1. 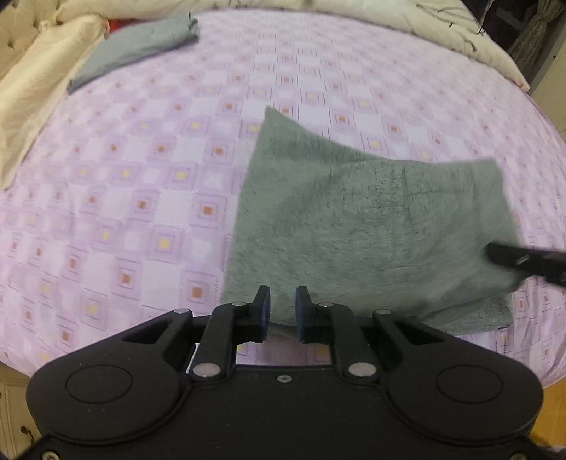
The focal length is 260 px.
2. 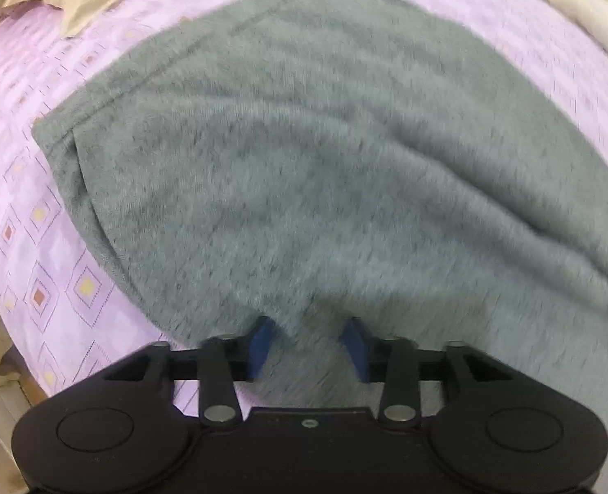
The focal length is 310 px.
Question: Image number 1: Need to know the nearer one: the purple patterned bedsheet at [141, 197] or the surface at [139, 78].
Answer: the purple patterned bedsheet at [141, 197]

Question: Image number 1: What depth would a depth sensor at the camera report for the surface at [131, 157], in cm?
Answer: 25.7 cm

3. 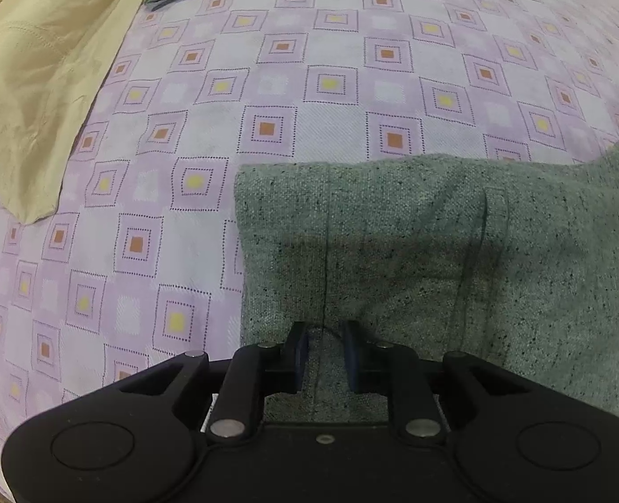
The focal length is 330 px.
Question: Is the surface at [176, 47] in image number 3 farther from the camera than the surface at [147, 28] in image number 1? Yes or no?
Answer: no

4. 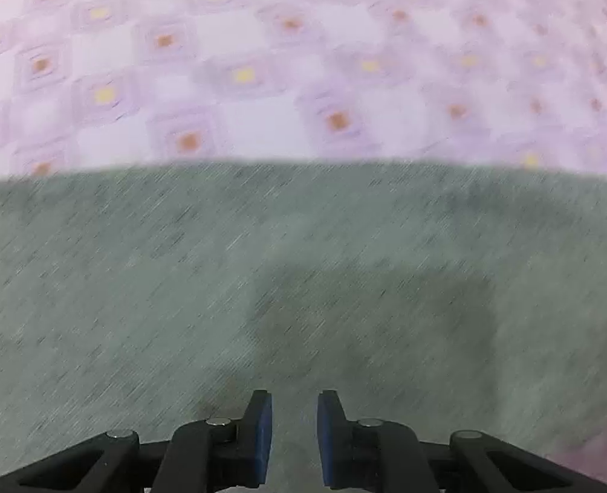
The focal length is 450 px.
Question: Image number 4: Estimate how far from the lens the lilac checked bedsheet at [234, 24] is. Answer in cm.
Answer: 19.0 cm

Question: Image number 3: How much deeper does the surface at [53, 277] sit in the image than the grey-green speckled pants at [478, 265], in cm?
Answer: 3.0 cm

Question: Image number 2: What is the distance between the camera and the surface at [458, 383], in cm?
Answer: 6.6 cm

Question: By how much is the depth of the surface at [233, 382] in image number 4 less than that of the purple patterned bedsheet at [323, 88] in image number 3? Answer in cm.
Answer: 5.4 cm

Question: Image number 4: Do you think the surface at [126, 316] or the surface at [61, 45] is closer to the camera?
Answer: the surface at [126, 316]

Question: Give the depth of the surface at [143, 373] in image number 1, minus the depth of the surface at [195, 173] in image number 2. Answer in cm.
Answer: -9.2 cm

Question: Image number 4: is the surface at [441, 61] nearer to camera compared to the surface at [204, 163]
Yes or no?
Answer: no

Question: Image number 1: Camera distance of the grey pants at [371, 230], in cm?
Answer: 21.2 cm

